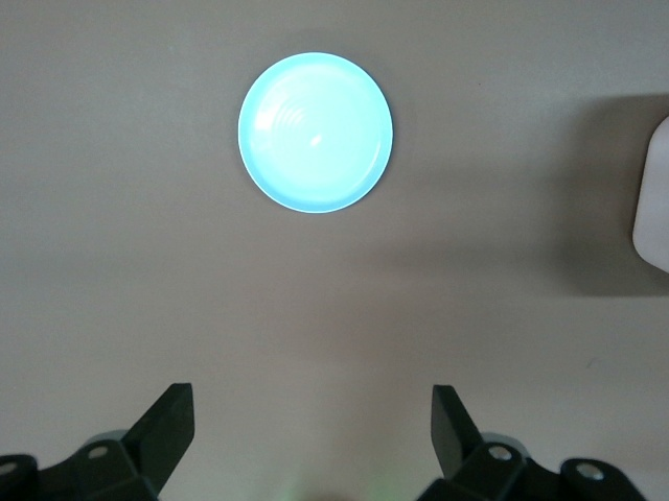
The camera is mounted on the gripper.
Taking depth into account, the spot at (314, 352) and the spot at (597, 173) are 17.5 in apart.
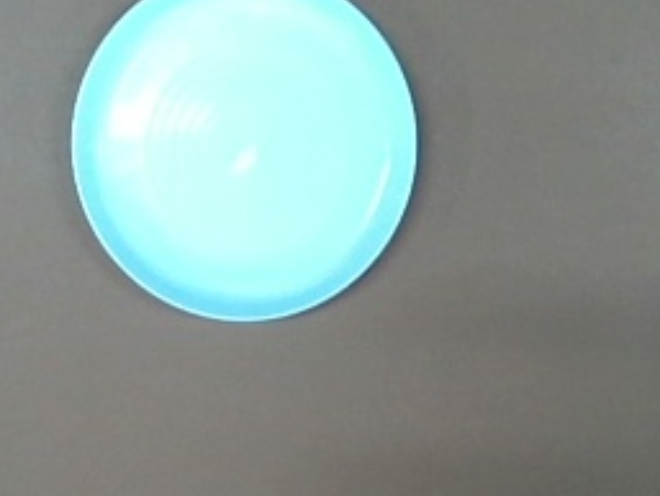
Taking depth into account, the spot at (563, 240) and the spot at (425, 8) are 5.8 in apart.
